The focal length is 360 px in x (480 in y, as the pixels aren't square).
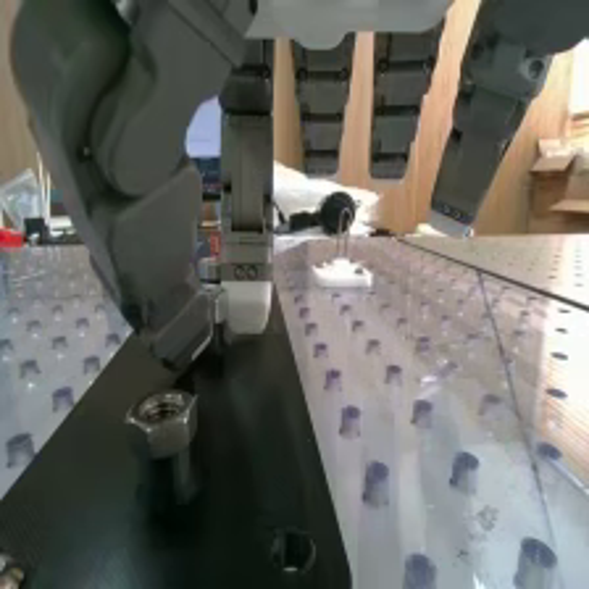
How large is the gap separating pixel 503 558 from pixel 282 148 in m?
2.858

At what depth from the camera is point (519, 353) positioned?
0.158 m

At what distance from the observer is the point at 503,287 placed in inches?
10.04

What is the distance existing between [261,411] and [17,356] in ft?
0.418

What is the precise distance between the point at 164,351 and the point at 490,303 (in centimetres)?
20.0

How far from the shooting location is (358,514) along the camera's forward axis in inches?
3.22

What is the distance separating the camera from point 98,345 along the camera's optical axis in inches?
6.65

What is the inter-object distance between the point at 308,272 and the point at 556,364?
0.188 metres

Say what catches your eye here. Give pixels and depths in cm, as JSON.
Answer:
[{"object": "black strip", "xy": [259, 461], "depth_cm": 8.6}]

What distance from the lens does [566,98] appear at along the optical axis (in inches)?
112.76

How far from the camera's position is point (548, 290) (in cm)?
25.2

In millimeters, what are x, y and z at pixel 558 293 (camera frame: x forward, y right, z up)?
(249, 182, 0)

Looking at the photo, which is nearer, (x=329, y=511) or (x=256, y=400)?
(x=329, y=511)

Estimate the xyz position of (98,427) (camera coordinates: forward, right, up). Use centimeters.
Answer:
(9.8, -5.5, -2.8)

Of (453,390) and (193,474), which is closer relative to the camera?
(193,474)

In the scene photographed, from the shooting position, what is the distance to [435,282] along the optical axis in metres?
0.272

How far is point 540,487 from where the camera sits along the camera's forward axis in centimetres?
8.8

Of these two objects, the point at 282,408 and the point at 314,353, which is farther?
the point at 314,353
